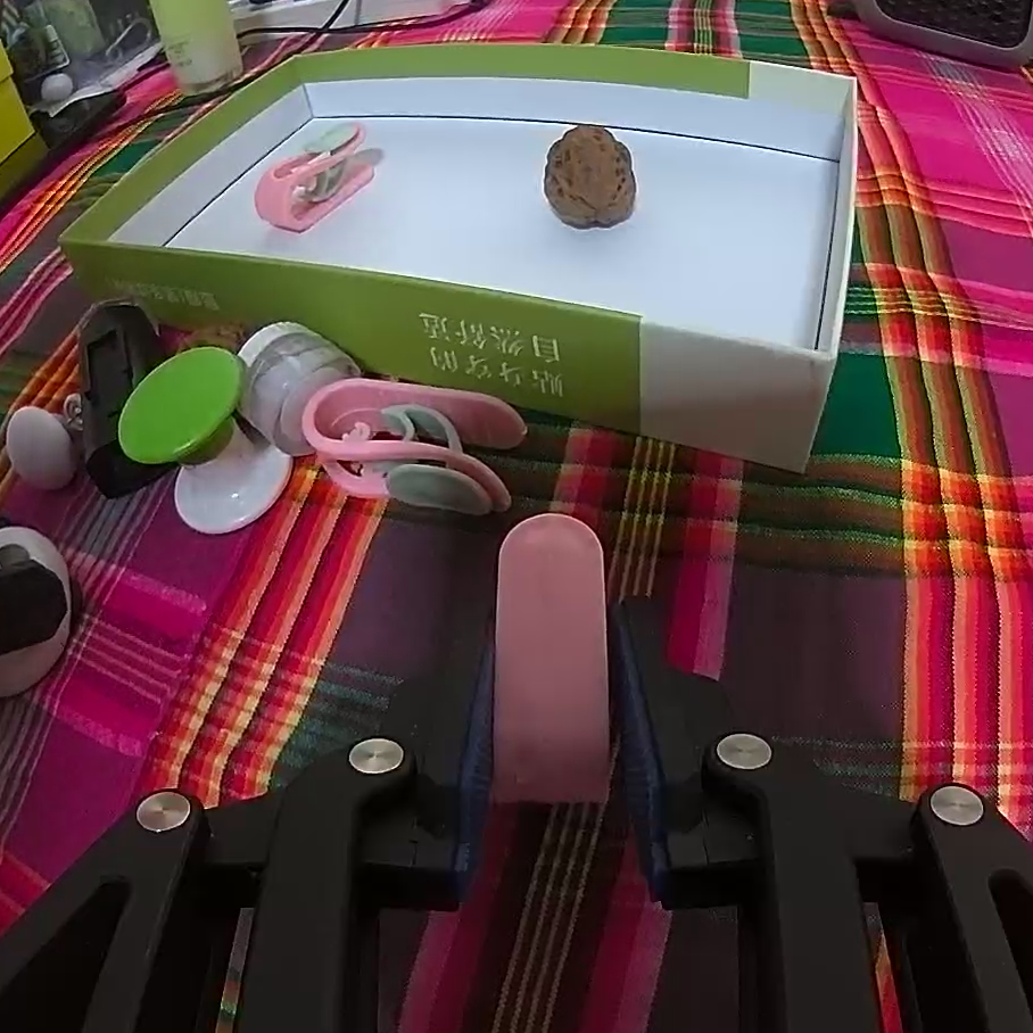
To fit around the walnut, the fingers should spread 27 millimetres.
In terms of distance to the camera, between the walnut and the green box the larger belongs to the walnut.
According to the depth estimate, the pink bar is 111 millimetres from the camera.
